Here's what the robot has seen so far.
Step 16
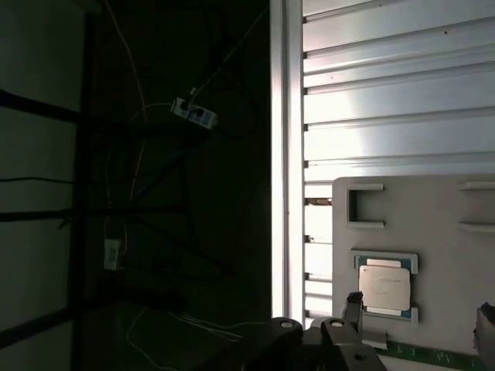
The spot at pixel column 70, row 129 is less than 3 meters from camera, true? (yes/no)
Yes
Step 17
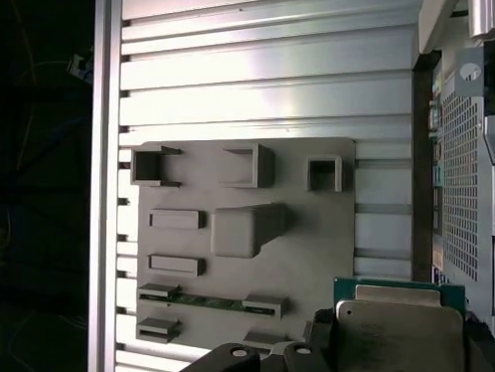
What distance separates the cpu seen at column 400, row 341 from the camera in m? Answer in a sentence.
Its depth is about 0.15 meters.
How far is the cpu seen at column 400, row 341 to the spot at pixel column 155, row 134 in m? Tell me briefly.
Somewhere around 0.30 meters.
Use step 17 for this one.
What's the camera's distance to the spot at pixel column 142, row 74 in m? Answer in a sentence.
The spot at pixel column 142, row 74 sits about 0.40 meters away.
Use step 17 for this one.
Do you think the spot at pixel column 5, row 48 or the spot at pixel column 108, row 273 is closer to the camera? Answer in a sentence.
The spot at pixel column 108, row 273 is closer.
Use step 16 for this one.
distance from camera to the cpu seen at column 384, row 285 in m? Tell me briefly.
Depth: 0.28 meters.
